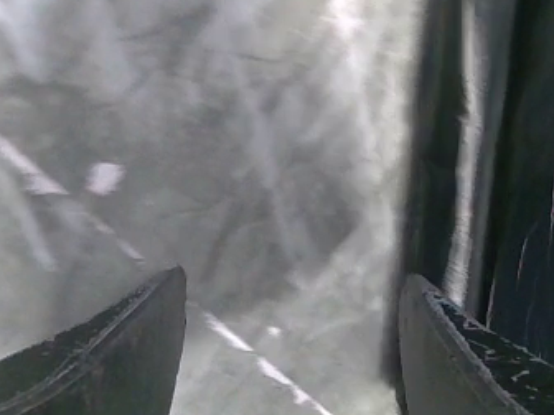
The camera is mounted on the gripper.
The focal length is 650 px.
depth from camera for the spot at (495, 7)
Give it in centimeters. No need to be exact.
approximately 15 cm

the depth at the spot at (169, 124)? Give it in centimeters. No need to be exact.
approximately 14 cm

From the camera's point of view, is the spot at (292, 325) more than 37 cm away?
no

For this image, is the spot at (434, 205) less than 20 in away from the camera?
yes

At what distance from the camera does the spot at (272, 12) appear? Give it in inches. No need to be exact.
approximately 6 in

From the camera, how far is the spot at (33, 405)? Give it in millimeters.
approximately 75 mm

